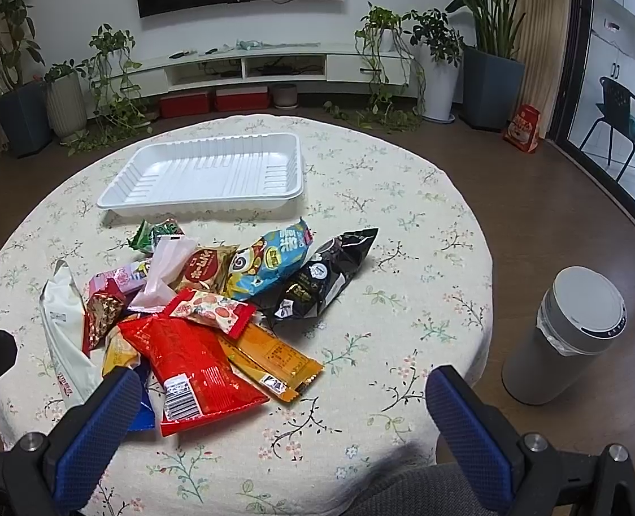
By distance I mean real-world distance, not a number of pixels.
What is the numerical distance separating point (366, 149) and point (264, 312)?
37.6cm

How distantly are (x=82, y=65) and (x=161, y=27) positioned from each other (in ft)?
1.828

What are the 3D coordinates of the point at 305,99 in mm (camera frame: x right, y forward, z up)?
(-61, 2124, 1046)

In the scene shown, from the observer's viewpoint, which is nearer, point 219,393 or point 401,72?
point 219,393

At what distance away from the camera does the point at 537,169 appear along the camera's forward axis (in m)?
1.857

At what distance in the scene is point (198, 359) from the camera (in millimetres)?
215

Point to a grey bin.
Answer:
(569, 334)

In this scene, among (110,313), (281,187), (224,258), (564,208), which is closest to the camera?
(110,313)

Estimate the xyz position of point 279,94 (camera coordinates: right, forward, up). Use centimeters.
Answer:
(-21.7, 198.0, 101.8)

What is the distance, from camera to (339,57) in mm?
1745

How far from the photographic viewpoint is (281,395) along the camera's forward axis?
0.224 meters

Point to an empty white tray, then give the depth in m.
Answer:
(207, 175), 0.503 m

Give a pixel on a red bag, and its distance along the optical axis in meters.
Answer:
[195,376], 0.205 meters

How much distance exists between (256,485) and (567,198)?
2.103 m

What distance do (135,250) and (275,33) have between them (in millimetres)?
2052

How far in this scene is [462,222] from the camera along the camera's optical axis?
0.423 meters

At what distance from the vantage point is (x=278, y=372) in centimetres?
23.5

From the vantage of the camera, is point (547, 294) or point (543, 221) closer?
point (547, 294)

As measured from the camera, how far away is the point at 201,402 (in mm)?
194

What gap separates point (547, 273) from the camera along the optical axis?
42.99 inches
